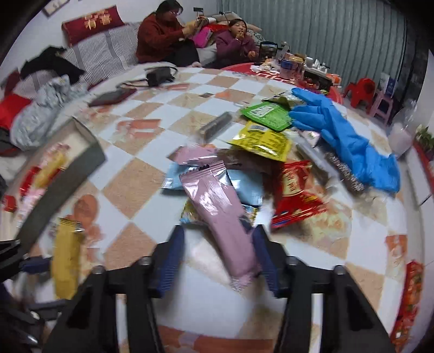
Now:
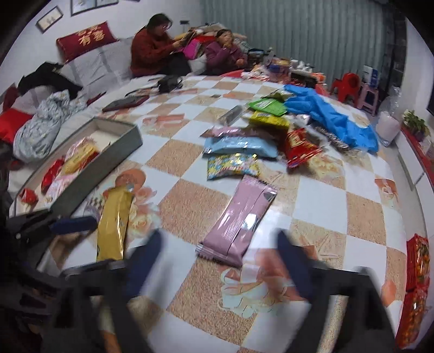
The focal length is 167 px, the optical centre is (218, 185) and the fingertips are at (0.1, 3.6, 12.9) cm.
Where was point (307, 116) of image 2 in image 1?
[317, 134]
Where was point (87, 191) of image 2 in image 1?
[49, 213]
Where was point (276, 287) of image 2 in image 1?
out of view
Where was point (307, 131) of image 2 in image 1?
[314, 163]
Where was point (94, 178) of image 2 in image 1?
[56, 200]
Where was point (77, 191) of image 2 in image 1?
[40, 215]
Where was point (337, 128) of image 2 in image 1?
[354, 157]
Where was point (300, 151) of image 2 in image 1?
[294, 204]
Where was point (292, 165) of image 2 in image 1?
[278, 223]
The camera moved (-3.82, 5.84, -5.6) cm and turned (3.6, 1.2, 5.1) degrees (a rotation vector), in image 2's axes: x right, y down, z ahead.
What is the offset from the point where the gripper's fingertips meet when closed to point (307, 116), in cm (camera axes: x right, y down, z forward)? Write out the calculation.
Same point in image 1: (317, 134)
Lens distortion: too large to triangulate
Estimated depth: about 26.0 cm
Right of the camera: about 16.5 cm
Down from the camera: about -12.9 cm
From the fingertips = (right, down, depth) - fingertips = (16.5, -12.9, 26.0) - (0.1, 3.6, 12.9) = (16.4, -16.5, 13.1) cm
Would closing now pinch that exact spot? no
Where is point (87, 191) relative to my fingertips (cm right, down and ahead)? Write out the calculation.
Same point in image 1: (49, 213)
Lens distortion: too large to triangulate
Estimated depth: about 17.9 cm
Right of the camera: about -18.2 cm
Down from the camera: about 0.7 cm
From the fingertips = (right, down, depth) - fingertips = (-18.2, 0.7, 17.9) - (0.1, 3.6, 12.9) = (-18.3, -2.9, 5.0) cm
Would closing now pinch that exact spot? no
